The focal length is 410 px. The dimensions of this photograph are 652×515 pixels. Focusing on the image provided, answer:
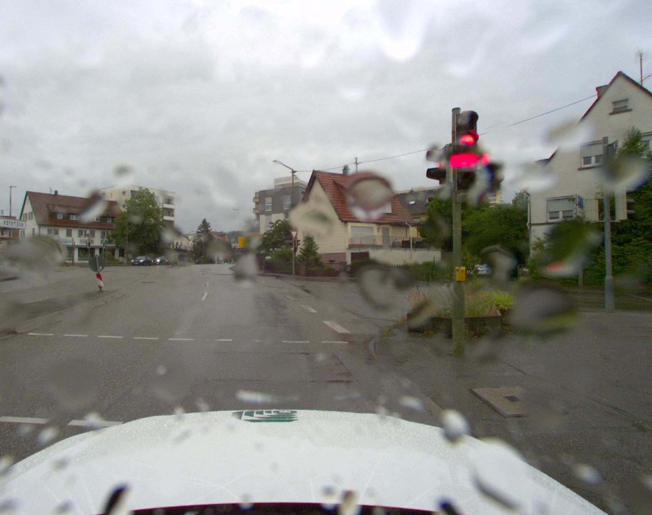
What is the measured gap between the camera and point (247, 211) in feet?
201

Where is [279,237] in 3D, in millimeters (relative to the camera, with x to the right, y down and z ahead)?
(-5204, -2103, 42153)

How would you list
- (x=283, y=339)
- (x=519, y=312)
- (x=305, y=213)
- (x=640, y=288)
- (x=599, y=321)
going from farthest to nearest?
(x=305, y=213) → (x=640, y=288) → (x=599, y=321) → (x=519, y=312) → (x=283, y=339)

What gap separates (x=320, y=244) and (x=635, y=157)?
21166 millimetres

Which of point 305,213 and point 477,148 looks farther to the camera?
point 305,213

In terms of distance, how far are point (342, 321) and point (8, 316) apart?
7.54 m

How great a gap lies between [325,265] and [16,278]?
2149cm

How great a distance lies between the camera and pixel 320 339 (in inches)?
295

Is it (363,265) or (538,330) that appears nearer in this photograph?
(538,330)

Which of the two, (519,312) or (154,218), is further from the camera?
(154,218)

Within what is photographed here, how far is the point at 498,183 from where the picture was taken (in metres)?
6.05

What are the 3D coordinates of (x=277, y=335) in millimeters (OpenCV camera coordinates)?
(-995, 1498, 7808)

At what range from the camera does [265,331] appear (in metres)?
8.19

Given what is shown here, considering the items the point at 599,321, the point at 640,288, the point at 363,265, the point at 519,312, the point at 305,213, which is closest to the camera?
the point at 519,312

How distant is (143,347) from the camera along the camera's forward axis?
643 cm

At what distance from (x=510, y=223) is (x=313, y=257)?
46.1 feet

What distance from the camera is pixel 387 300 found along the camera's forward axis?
14504 millimetres

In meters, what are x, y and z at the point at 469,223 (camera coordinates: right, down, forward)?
(10.63, -2.63, 33.58)

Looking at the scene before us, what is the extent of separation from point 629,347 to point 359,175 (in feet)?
111

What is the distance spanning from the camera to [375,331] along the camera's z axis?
850 centimetres

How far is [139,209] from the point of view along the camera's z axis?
67.5 meters

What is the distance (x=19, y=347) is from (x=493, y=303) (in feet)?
27.6

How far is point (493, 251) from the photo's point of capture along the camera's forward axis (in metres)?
32.1
